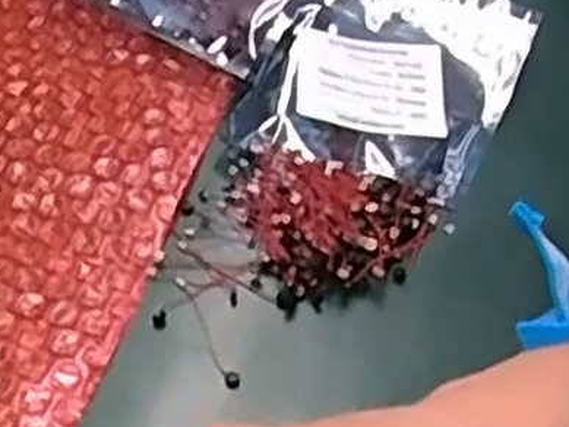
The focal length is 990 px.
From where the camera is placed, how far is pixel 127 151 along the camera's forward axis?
0.374m

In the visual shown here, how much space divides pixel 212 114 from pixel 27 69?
80 mm

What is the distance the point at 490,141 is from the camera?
1.269 feet

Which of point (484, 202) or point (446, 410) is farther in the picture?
point (484, 202)

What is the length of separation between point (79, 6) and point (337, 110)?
0.422 ft

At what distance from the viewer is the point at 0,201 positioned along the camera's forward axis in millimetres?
362

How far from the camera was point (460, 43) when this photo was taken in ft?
1.325

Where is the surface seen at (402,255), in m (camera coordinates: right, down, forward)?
(0.041, 0.014, 0.346)

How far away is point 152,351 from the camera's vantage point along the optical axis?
32.6 centimetres

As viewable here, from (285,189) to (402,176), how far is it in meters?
0.046

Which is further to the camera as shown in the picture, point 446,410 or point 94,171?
point 94,171

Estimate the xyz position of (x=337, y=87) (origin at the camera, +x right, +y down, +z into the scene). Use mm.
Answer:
(21, -50, 388)

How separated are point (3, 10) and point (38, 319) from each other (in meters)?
0.164

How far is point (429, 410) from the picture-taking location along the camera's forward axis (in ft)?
0.716

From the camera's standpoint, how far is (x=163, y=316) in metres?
0.334

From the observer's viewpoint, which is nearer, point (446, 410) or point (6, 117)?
point (446, 410)

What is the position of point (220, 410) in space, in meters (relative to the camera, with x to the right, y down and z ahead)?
(-0.020, 0.062, 0.315)

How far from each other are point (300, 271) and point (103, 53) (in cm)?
14.1

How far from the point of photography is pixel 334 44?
1.314 feet

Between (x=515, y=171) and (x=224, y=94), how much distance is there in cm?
12.0

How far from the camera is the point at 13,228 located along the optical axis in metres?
0.355
